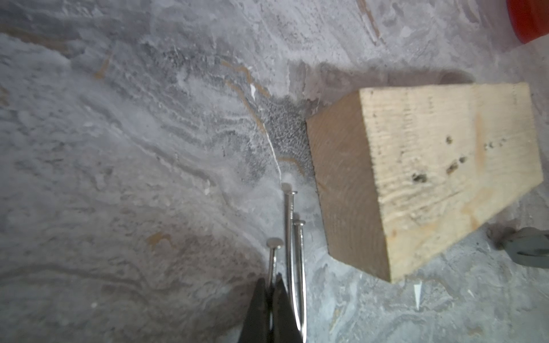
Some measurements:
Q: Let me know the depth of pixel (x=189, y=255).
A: Approximately 8.5 cm.
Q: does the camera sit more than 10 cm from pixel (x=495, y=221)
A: Yes.
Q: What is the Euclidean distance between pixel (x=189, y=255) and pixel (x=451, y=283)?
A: Approximately 21.7 cm.
